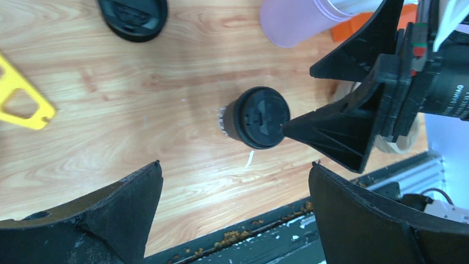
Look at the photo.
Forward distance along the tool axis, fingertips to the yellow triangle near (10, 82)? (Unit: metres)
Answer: 0.18 metres in the pointing direction.
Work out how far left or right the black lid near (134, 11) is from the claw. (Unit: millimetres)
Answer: That's 144 millimetres to the left.
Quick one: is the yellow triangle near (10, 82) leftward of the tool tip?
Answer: yes
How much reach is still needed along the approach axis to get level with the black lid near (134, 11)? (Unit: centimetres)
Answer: Looks like 28 centimetres.
